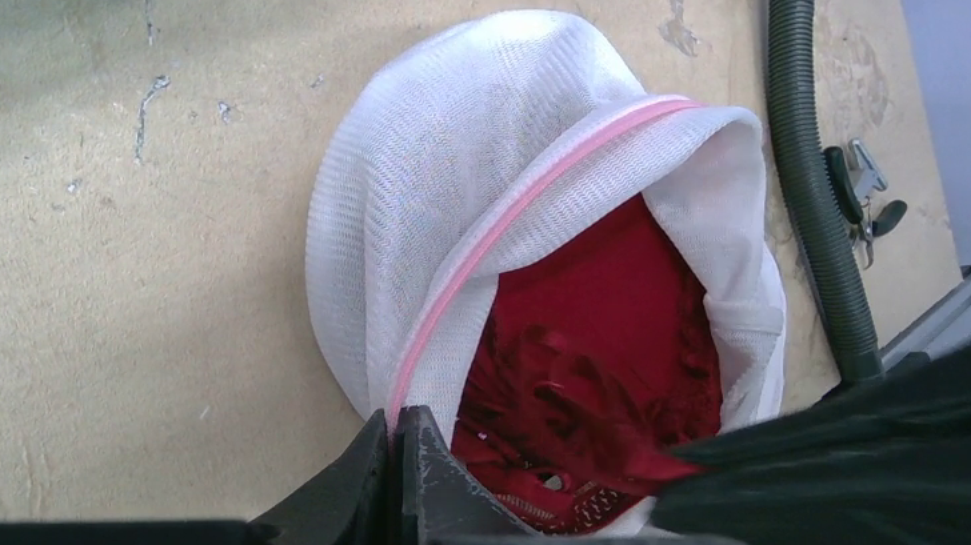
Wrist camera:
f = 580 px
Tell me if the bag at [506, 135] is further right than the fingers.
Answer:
yes
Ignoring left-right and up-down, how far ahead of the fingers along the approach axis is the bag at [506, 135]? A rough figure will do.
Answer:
approximately 7 cm
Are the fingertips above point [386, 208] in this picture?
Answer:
no
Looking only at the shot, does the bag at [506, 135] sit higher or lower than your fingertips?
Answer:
higher
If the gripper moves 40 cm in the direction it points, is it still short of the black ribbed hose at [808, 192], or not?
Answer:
no
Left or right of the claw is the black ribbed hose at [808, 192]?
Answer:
right
